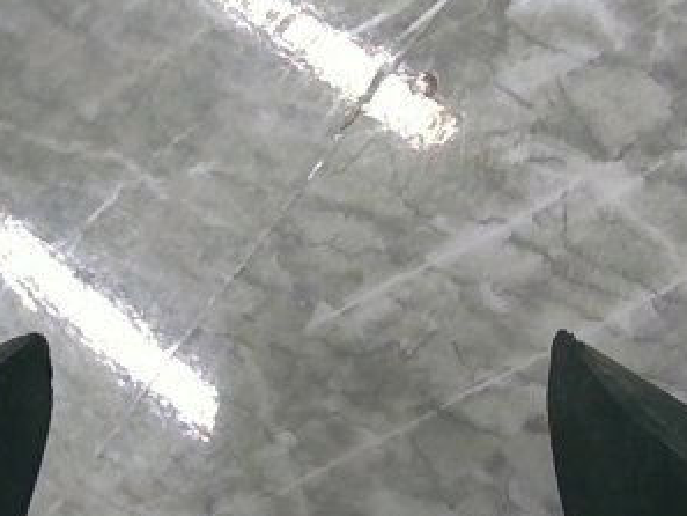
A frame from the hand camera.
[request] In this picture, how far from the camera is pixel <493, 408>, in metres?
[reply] 0.197
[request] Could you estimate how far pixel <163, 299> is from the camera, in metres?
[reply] 0.207
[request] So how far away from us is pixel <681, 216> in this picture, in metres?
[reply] 0.193
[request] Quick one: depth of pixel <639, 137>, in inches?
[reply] 7.7
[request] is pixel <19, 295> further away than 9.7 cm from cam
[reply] yes
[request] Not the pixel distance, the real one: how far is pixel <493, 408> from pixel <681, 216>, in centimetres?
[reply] 5.7
